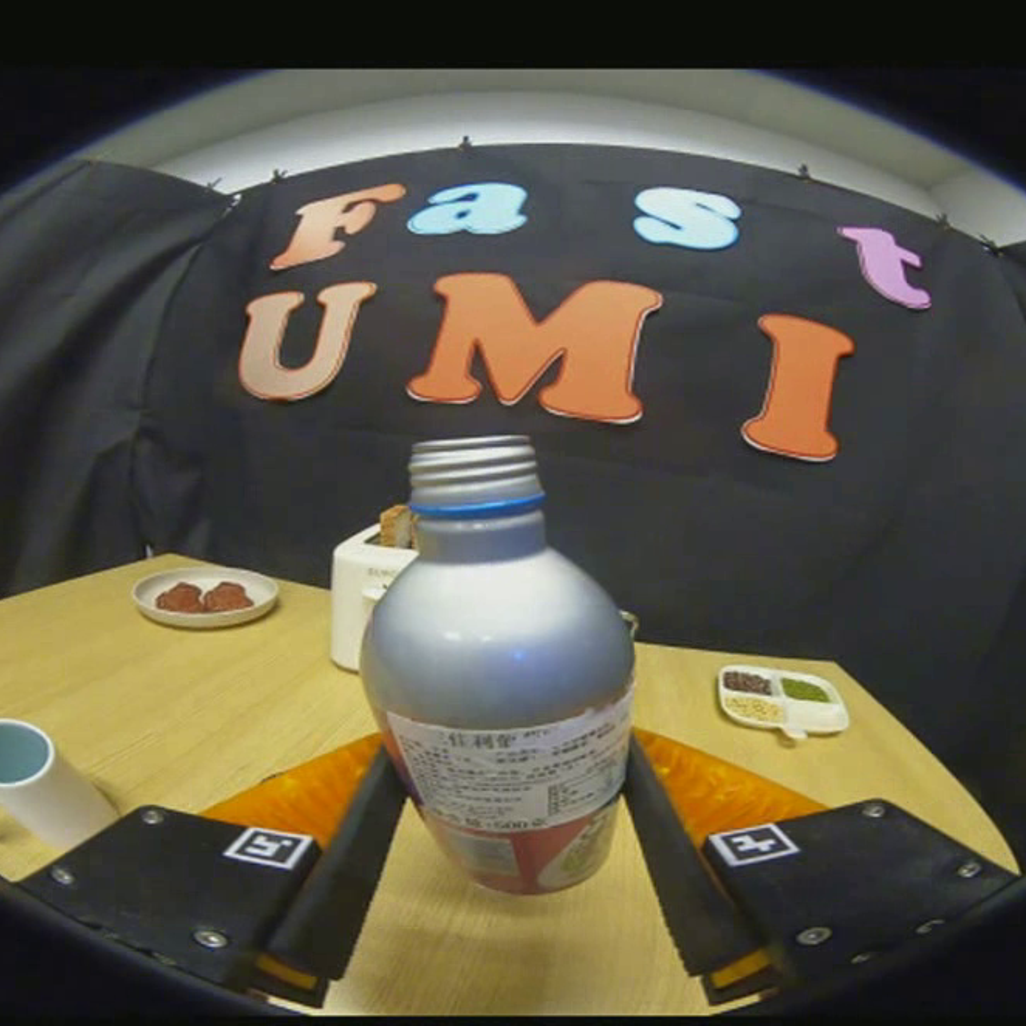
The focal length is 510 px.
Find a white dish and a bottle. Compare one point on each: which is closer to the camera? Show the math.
White dish: pixel (765, 711), depth ~ 50.2 cm
Bottle: pixel (495, 638), depth ~ 9.8 cm
Comparison: 9.8 < 50.2
Closer to the camera: bottle
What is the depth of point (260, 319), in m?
0.804
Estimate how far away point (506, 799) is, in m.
0.106
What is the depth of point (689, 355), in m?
0.688
